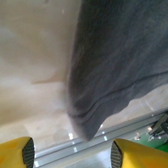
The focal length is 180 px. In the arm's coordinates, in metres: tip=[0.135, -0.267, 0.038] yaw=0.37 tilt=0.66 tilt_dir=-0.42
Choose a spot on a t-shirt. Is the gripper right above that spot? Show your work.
T-shirt: pixel (132, 40)
Going straight down, the gripper lands at: (51, 107)
Gap right in the picture: about 0.044 m
Gap up in the picture: about 0.039 m
Picture right, in the arm's axes = (cos(yaw), sin(yaw)) = (cos(0.37), sin(0.37)) = (0.932, 0.362)
Picture up, in the arm's axes = (-sin(yaw), cos(yaw)) = (-0.362, 0.932)
Move = gap right * picture right + gap up * picture up = 0.044 * (0.932, 0.362) + 0.039 * (-0.362, 0.932) = (0.027, 0.052) m
Target = tip + move = (0.135, -0.267) + (0.027, 0.052) = (0.162, -0.215) m
Length of the move = sqrt(0.027^2 + 0.052^2) = 0.059 m
Lined up (within 0.02 m)? 0.059 >= 0.02, so no
